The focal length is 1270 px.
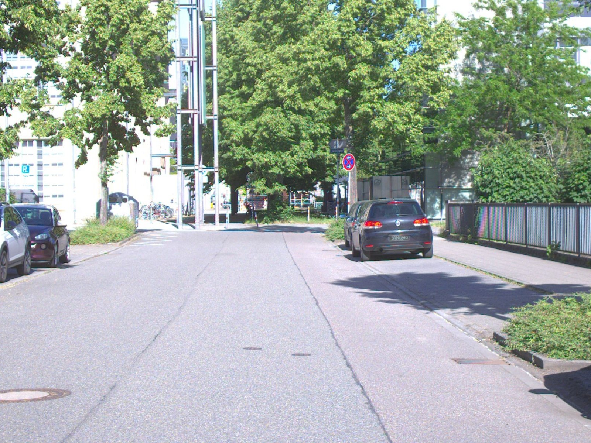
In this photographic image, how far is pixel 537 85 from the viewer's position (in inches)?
2425

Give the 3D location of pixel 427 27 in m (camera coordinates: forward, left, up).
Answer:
(43.66, -4.54, 6.63)

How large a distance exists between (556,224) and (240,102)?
133 ft

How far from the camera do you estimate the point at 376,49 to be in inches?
1698

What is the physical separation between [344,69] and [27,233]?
2042 centimetres

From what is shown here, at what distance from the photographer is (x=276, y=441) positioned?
25.9 feet

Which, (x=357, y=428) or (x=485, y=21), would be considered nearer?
(x=357, y=428)

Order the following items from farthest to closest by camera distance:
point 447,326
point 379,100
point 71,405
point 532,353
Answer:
point 379,100 → point 447,326 → point 532,353 → point 71,405

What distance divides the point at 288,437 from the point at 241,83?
64.6 m

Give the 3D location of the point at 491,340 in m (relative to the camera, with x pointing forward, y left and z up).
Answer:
(13.55, -2.09, -1.26)

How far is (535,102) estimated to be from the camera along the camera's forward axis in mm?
62920

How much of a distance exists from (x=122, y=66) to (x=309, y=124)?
73.6 ft

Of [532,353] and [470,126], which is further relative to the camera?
[470,126]

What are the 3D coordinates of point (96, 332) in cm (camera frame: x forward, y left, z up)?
(1428, 224, -125)

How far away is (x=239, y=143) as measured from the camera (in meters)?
71.1

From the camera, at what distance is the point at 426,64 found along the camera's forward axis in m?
43.1

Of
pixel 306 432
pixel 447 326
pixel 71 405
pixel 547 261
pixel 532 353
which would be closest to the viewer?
pixel 306 432

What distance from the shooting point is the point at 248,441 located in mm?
7930

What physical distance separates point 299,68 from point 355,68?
2.10 m

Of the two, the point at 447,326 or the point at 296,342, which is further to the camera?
the point at 447,326

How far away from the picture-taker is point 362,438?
314 inches

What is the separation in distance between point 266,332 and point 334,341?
1046 mm

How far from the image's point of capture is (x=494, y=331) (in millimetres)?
14397
